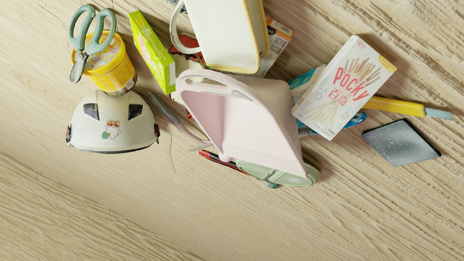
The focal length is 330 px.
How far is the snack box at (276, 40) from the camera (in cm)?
61.1
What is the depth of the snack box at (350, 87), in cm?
54.2
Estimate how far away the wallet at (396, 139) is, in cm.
66.5
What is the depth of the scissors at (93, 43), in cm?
68.8
